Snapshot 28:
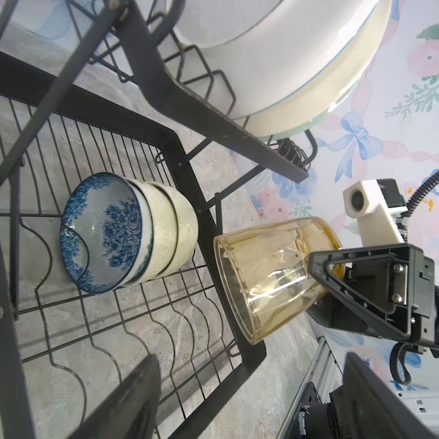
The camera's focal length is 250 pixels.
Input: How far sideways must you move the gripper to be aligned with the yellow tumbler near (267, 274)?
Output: 0.5in right.
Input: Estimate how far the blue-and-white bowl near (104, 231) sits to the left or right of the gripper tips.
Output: 6.9in left.
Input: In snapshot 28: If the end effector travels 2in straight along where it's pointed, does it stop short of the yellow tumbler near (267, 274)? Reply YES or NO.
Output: YES.
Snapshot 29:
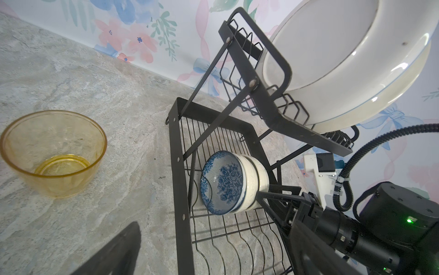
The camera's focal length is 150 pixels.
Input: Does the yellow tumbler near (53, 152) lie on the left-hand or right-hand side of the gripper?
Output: Left.
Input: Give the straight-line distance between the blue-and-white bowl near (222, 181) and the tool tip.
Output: Approximately 9.5in.
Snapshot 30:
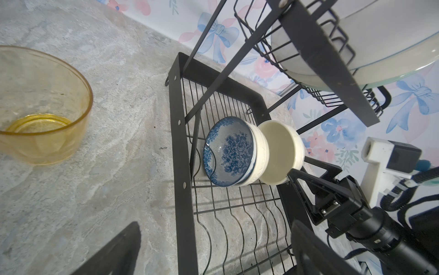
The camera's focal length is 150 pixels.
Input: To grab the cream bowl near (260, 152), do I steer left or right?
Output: Right.
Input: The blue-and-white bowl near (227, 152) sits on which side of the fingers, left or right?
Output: Right.
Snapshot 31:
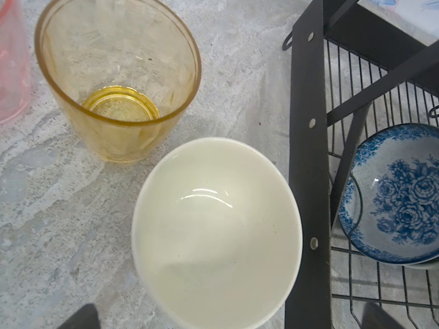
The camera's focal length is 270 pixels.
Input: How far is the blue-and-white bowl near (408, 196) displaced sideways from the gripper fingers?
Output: 7.0in right.
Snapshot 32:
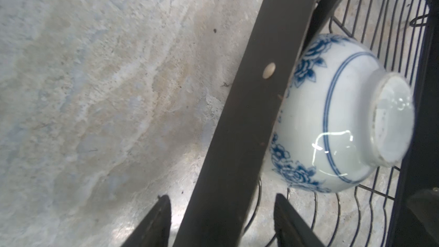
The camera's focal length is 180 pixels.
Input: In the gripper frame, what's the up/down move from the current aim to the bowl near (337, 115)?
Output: 1.7in up.
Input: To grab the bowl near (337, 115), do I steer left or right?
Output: Right.
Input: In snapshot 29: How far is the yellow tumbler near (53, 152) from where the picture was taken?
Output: Approximately 9.2in.
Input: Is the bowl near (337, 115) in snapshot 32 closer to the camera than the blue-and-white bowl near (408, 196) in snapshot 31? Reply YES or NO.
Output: YES.
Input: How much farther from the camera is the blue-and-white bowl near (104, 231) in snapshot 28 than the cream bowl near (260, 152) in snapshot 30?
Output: 2.2in.
